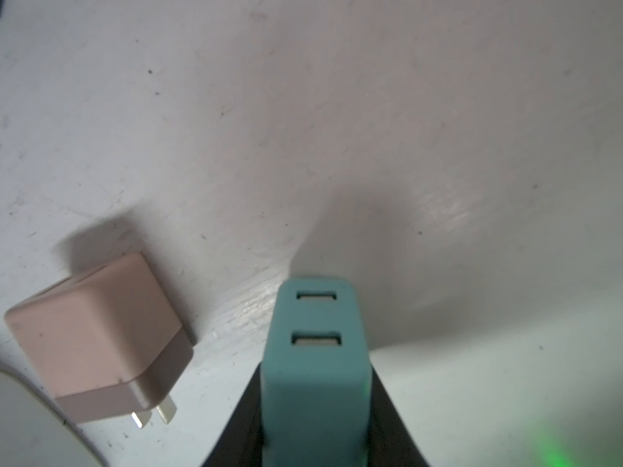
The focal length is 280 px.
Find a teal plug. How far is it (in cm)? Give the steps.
Location: (317, 362)
Edge pixels: (260, 372), (371, 372)
Size in pixels = 371 − 260 = 111 px
Actual size ≈ 2.6 cm
Depth = focal length × actual size / size in pixels = 280 × 2.6 / 111 = 6.6 cm
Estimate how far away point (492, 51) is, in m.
0.071
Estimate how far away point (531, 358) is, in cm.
9.8
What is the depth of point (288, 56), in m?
0.077
